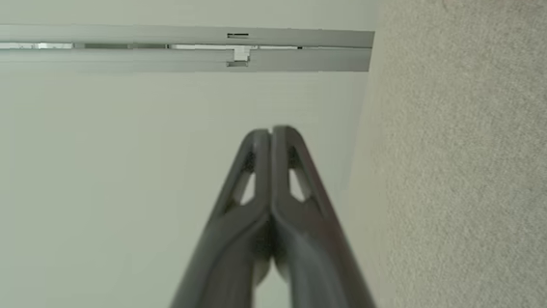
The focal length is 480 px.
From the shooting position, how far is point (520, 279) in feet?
0.647

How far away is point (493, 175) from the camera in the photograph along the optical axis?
20.7 centimetres

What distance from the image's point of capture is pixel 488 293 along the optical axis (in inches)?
8.69

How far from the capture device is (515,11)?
180 millimetres

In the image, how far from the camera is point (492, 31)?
194mm

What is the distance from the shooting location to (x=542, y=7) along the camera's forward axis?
16.6cm

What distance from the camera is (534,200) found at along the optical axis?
0.184m
